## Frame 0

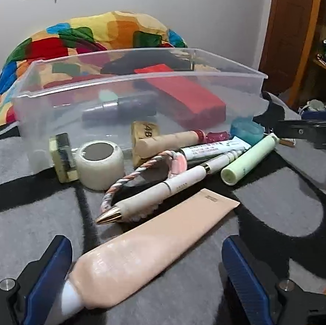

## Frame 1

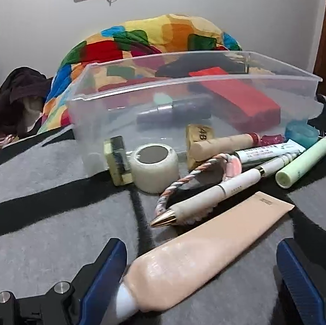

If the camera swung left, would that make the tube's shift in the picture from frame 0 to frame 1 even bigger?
yes
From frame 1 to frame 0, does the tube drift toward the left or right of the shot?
left
